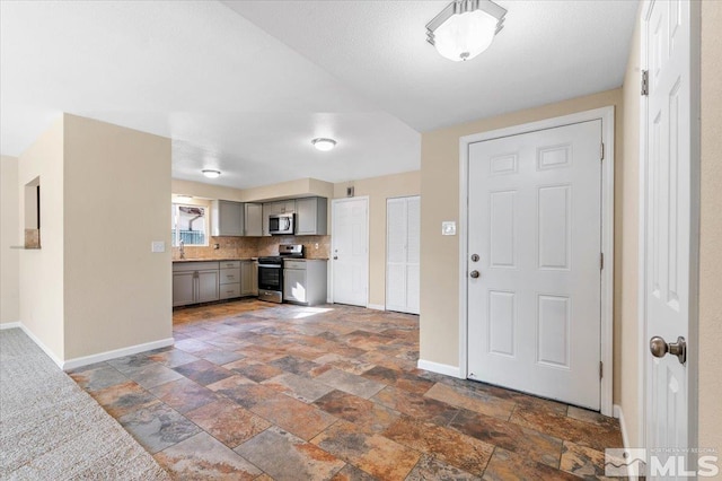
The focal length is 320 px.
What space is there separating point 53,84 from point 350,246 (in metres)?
4.61

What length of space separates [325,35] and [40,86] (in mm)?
2433

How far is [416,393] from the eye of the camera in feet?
8.32

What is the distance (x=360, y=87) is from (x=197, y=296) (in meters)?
5.39

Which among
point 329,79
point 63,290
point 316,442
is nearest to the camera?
point 316,442

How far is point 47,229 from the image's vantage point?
3309mm

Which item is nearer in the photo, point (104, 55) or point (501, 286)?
point (104, 55)

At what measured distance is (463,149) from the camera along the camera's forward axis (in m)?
2.85

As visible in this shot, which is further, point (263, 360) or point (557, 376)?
point (263, 360)

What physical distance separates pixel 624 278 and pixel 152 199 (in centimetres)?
431

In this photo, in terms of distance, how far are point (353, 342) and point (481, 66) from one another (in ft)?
10.1

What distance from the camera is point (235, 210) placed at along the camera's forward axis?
7074 millimetres

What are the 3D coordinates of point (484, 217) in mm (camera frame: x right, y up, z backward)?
(1054, 197, -2738)

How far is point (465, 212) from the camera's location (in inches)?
111

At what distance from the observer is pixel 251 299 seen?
6965mm

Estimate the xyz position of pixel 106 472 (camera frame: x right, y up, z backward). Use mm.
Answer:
(-1299, -1184, -1638)

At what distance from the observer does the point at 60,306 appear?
9.90 ft

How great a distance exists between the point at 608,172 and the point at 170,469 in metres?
3.23

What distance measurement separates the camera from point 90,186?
3133 millimetres

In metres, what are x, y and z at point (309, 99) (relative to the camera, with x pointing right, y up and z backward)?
(-0.43, 1.17, -2.67)

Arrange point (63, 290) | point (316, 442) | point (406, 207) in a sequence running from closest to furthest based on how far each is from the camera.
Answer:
point (316, 442) → point (63, 290) → point (406, 207)

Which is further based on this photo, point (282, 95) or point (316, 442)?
point (282, 95)

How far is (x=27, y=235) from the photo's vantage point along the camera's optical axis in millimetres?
3742
